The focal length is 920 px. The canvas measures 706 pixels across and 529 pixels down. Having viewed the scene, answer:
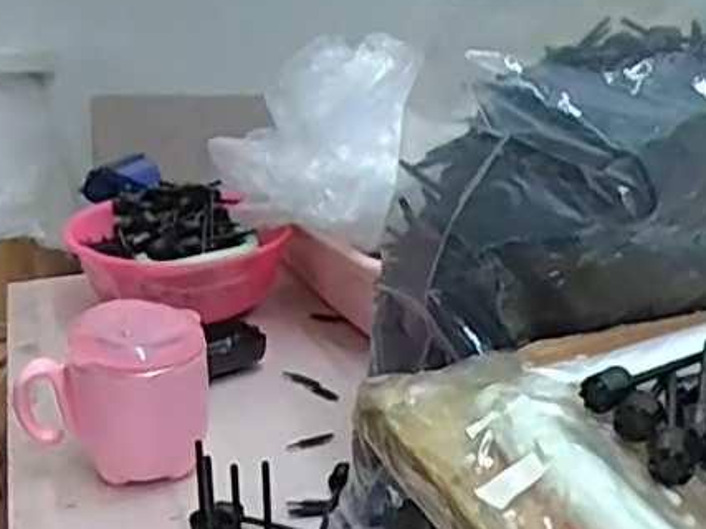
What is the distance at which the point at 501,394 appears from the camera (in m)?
0.342

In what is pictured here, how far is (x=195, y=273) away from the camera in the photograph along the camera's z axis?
2.333 feet

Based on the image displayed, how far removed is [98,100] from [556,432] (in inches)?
63.80

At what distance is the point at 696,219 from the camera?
429 mm

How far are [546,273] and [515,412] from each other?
118 mm

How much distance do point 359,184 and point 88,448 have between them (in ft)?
0.858

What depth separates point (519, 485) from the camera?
312 millimetres

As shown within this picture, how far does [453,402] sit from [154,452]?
296mm

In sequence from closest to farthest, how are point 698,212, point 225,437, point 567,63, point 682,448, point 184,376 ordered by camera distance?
1. point 682,448
2. point 698,212
3. point 567,63
4. point 184,376
5. point 225,437

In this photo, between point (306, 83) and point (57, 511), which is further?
point (306, 83)

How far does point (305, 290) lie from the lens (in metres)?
0.840

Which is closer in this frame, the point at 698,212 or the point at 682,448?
the point at 682,448

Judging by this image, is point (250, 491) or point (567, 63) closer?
point (567, 63)

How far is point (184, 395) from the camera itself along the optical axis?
0.554m

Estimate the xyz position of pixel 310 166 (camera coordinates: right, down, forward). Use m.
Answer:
(-0.033, -0.075, 0.702)

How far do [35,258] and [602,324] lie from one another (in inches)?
50.08

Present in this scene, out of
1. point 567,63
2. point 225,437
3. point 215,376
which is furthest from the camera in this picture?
point 215,376

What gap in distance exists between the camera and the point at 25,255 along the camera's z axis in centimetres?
153.7

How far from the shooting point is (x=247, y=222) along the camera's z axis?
73.8 cm

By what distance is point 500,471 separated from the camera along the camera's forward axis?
32.0cm

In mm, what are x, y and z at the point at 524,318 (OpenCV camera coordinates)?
(83, 26, 447)

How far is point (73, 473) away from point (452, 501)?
331 mm

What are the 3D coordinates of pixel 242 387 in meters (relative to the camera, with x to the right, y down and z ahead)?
(-0.081, 0.090, 0.673)
